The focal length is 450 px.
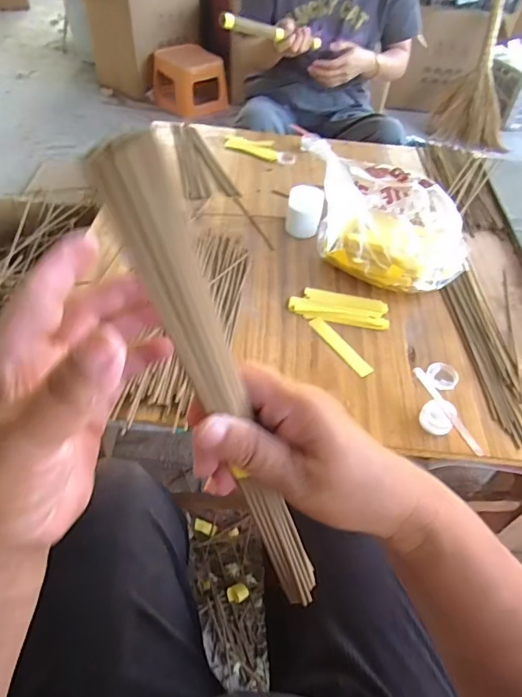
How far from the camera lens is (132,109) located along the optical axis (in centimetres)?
204.0

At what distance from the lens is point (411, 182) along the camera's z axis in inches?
29.00

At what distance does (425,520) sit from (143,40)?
2.305 m

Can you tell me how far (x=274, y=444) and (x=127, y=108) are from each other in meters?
2.205

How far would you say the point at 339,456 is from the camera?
0.693 feet

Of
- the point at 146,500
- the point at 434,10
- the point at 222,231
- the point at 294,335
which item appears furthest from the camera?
the point at 434,10

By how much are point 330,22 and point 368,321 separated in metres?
0.929

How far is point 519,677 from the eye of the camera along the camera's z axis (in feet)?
0.742

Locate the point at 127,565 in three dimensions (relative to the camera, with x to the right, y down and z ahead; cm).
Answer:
(-11.8, 19.0, 39.8)

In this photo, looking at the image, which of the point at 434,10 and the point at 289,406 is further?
the point at 434,10

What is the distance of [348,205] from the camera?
683 mm

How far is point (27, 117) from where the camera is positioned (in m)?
1.951

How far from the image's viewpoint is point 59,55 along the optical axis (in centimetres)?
234.1

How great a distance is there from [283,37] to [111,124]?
124.2cm

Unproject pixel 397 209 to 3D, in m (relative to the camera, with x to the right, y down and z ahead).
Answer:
(0.241, -0.245, 0.800)

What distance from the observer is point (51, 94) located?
2.025m

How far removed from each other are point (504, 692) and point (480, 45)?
2406 mm

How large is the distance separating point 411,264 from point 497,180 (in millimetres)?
426

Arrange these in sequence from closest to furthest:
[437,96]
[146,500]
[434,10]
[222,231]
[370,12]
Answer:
[146,500] < [222,231] < [370,12] < [434,10] < [437,96]

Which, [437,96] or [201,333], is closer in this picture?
[201,333]

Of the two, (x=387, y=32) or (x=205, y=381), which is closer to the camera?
(x=205, y=381)

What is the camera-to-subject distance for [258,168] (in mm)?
897

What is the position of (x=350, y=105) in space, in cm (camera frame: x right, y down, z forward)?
(25.2, -68.1, 127.1)
